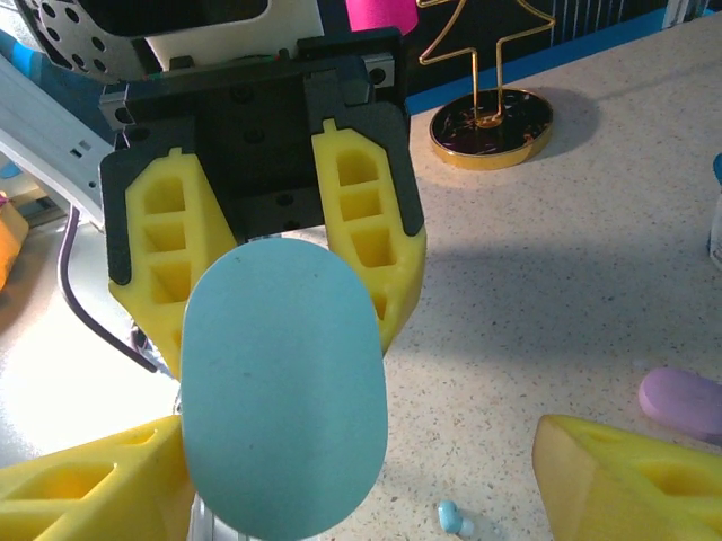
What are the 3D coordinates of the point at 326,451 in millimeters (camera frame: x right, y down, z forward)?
(-7, 34, 85)

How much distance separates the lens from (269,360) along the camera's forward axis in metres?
0.09

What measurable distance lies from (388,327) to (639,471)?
5.7cm

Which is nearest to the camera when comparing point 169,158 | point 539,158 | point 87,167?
point 169,158

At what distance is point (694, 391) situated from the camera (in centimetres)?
30.5

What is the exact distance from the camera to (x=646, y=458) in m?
0.07

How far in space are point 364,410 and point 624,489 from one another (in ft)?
0.15

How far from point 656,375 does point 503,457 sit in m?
0.13

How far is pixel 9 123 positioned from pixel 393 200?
1.144 ft

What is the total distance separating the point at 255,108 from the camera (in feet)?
0.44

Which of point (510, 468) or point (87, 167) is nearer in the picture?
point (510, 468)

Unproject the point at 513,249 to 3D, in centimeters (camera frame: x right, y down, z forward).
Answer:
(15.7, -2.6, 45.7)

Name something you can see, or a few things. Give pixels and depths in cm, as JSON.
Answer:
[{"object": "table", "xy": [543, 293], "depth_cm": 41.5}]

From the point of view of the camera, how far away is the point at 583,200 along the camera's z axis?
0.47 metres

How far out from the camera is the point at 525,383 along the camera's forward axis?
36.6 centimetres

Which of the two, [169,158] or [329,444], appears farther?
[169,158]

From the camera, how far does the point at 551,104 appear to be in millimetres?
595

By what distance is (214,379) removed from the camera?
83mm
